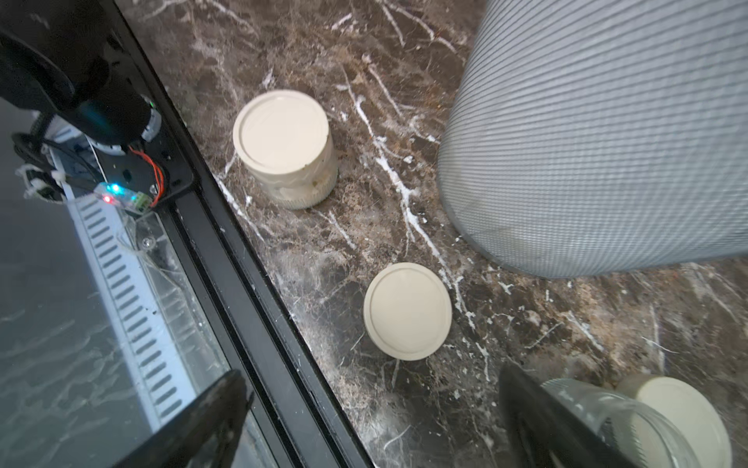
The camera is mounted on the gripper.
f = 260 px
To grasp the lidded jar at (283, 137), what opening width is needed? 7.4 centimetres.
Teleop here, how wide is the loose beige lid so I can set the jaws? 8.0 centimetres.
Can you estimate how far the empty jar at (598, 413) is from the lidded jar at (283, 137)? 30.0 centimetres.
